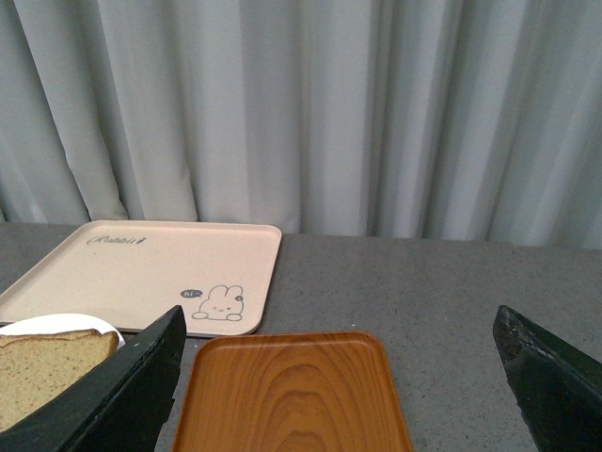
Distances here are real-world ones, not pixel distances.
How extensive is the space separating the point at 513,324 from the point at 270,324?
0.42 meters

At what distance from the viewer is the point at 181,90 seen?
1.894ft

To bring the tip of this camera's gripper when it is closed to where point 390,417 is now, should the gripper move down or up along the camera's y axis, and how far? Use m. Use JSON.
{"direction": "down", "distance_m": 0.163}

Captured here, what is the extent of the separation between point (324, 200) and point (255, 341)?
0.29 m

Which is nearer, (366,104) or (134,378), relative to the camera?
(134,378)

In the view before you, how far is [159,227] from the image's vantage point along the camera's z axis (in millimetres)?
691

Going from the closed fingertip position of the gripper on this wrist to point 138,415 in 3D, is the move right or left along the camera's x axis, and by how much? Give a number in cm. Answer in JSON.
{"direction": "left", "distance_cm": 4.1}

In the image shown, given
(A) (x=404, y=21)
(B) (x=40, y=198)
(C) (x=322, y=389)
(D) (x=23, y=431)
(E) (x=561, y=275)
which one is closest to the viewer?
(D) (x=23, y=431)

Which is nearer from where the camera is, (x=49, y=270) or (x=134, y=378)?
(x=134, y=378)

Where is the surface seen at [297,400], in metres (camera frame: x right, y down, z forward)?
(-0.004, 0.178, 0.390)

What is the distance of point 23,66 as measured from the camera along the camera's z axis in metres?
0.56

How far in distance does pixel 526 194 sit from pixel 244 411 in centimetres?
56.9

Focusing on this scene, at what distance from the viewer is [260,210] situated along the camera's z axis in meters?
0.66

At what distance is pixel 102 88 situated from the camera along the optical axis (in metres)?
0.58

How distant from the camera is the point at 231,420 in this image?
14.66 inches

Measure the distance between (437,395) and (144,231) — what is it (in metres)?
0.56

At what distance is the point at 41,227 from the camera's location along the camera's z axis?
27.94 inches

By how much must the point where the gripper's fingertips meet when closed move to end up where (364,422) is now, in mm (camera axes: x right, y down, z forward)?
(54, 167, 268)

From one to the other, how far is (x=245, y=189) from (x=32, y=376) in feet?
1.27

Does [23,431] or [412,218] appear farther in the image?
[412,218]

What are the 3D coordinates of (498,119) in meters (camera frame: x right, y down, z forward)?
(0.300, -0.170, 0.567)

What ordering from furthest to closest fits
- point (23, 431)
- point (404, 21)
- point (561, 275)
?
point (561, 275), point (404, 21), point (23, 431)

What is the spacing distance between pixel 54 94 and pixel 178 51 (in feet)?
0.65

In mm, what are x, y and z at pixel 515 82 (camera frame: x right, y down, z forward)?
(317, -219, 549)

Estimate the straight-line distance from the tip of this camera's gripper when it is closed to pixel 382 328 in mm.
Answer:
407

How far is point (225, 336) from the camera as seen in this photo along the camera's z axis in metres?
0.45

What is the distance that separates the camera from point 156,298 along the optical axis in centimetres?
53.2
